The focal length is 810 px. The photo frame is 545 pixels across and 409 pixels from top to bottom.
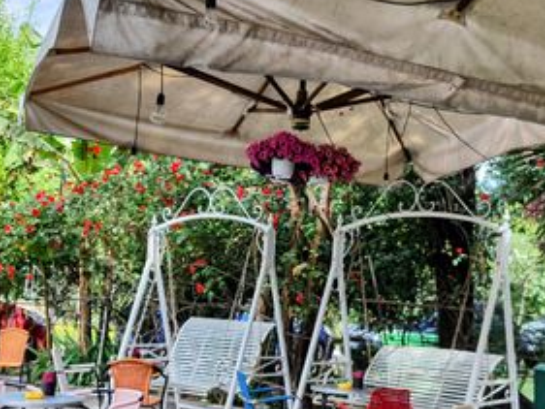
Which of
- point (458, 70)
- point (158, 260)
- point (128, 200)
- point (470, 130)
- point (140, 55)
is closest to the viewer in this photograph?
point (140, 55)

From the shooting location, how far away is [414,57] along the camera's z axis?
4376 millimetres

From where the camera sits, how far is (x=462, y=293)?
9718 mm

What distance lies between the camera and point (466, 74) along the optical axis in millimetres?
4525

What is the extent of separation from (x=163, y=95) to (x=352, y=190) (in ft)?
13.8

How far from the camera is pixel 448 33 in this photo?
450 cm

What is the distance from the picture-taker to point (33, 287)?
1203 centimetres

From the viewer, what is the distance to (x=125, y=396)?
504 cm

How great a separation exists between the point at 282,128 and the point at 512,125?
7.61ft

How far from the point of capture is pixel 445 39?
14.7 feet

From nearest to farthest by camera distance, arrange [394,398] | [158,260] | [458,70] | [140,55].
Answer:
[140,55]
[458,70]
[394,398]
[158,260]

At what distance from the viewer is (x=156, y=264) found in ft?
28.9

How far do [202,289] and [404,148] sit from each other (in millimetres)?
3407

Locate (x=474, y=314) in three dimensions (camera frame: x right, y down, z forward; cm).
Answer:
(246, 135, 972)

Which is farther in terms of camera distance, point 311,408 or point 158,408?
point 311,408

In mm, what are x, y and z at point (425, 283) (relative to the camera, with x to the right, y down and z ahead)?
(1962, 1022, 10250)

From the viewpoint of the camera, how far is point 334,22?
4087 millimetres

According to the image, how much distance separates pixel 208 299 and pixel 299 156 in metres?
4.18

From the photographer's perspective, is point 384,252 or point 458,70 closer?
point 458,70

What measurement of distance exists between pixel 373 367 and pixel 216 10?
526 centimetres

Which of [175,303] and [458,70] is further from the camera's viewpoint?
[175,303]

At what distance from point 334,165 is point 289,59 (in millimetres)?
3182

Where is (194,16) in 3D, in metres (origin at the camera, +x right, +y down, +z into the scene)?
(-0.35, -0.84, 3.66)
